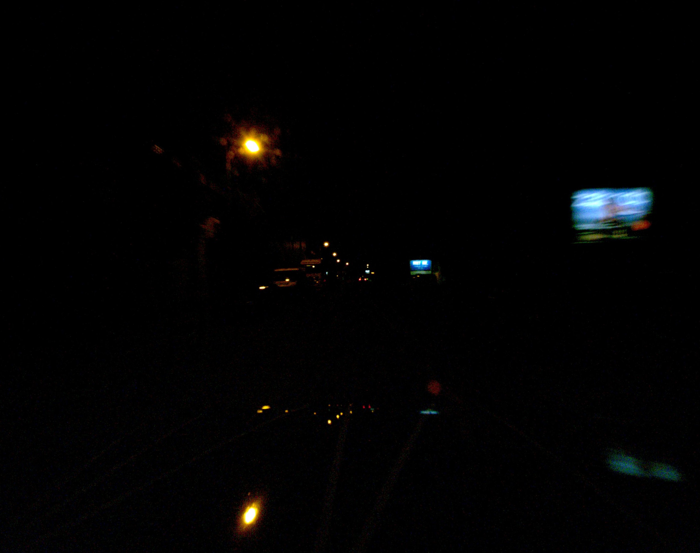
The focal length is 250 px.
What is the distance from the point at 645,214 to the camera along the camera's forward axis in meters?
11.4

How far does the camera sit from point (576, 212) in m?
11.4

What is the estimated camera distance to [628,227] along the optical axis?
11.4m

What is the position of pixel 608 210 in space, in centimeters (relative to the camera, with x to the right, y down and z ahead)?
(1192, -319, 1142)

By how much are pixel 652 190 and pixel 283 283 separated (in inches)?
753

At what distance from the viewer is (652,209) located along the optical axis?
11.4 m

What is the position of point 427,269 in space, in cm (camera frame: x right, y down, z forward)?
(1337, -170, 4340)

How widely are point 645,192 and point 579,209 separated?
3.15 meters

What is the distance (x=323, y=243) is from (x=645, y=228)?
50831 millimetres

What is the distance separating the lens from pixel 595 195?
1143 centimetres

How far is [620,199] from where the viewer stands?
11.4 metres

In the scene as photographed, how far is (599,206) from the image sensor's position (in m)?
11.4

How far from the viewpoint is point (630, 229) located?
11.5m

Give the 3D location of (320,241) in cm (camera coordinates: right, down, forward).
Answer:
(-716, -878, 5769)

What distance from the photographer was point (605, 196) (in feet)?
37.4

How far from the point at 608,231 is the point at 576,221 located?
5.24 ft
